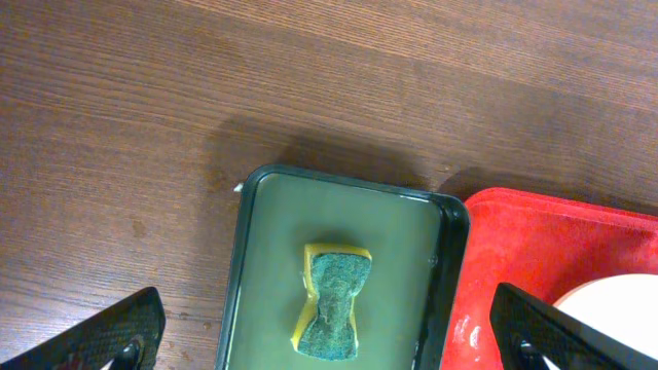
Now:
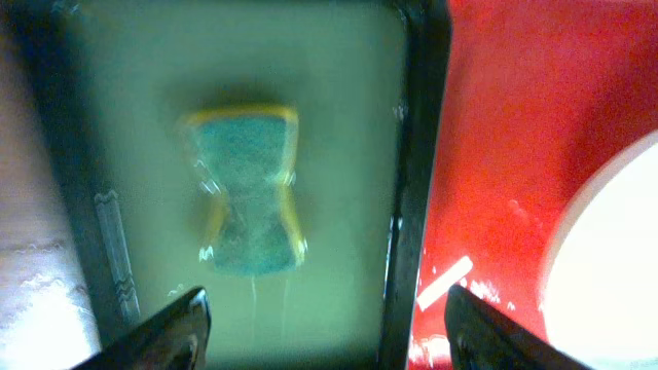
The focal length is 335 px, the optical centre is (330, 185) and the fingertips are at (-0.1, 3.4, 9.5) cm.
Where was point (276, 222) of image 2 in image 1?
[348, 323]
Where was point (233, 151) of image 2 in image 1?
[336, 273]
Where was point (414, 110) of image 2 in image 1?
[443, 263]
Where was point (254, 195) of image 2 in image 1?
[342, 302]
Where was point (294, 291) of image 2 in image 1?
out of view
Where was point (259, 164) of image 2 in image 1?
[349, 284]
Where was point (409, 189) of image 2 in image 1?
[435, 315]
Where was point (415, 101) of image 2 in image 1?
[444, 258]
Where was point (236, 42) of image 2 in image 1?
[346, 210]
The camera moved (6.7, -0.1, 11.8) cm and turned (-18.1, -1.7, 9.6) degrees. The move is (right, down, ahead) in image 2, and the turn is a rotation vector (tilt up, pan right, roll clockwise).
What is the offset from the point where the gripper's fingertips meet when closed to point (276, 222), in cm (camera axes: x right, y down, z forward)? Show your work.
Same point in image 1: (348, 323)
Lens distortion: small
Without the rotation = (348, 323) rotated by (18.1, 1.7, -9.6) degrees = (369, 205)
Parallax in x = 369 - 276 = 93 px
Pixels from centre = 369 - 330 = 39 px
Depth = (focal length * move right - pixels from centre * move ahead) / parallax = (335 * 6.7 - 39 * 11.8) / 93 = (2244.5 - 460.2) / 93 = 1784.3 / 93 = 19.2 cm
Right of the camera = (x - centre x) * depth / focal length = (276 - 330) * 19.2 / 335 = -3.1 cm
Down from the camera = (y - centre y) * depth / focal length = (222 - 185) * 19.2 / 335 = 2.1 cm
Offset = (right, down, depth) - fingertips = (-3.1, 2.1, 19.2) - (-0.1, 3.4, 9.5) = (-3.0, -1.3, 9.7) cm
Would closing now pinch that exact spot? no
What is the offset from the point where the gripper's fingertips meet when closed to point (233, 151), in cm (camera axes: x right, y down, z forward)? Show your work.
Same point in image 1: (336, 273)
Lens distortion: small
Without the rotation = (336, 273) rotated by (18.1, 1.7, -9.6) degrees = (351, 163)
Parallax in x = 351 - 233 = 118 px
Pixels from centre = 351 - 330 = 21 px
Depth = (focal length * move right - pixels from centre * move ahead) / parallax = (335 * 6.7 - 21 * 11.8) / 118 = (2244.5 - 247.8) / 118 = 1996.7 / 118 = 16.9 cm
Right of the camera = (x - centre x) * depth / focal length = (233 - 330) * 16.9 / 335 = -4.9 cm
Down from the camera = (y - centre y) * depth / focal length = (151 - 185) * 16.9 / 335 = -1.7 cm
Offset = (right, down, depth) - fingertips = (-4.9, -1.7, 16.9) - (-0.1, 3.4, 9.5) = (-4.8, -5.1, 7.4) cm
Would closing now pinch that exact spot? no
